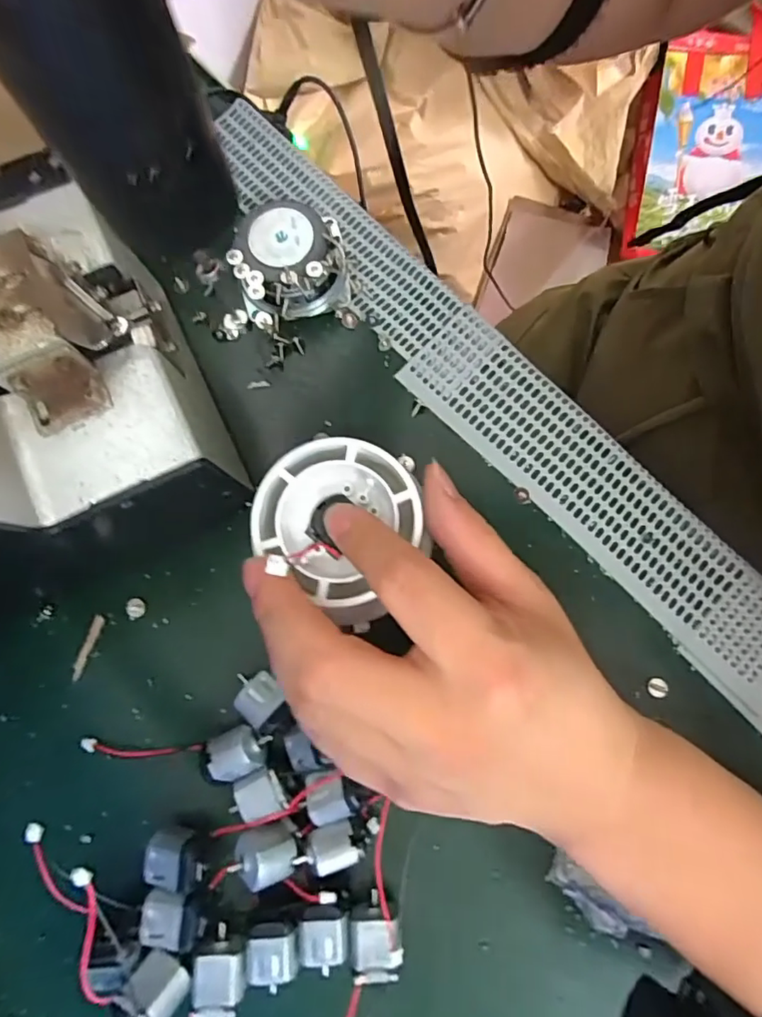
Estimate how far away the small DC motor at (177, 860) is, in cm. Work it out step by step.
Edges: (174, 826), (174, 893)
True size ≈ 2.7 cm
Size in the image = 893 - 826 = 67 px
Focal length ≈ 550 px
Distance from the camera = focal length * true size / size in the image = 550 * 2.7 / 67 = 22.2 cm
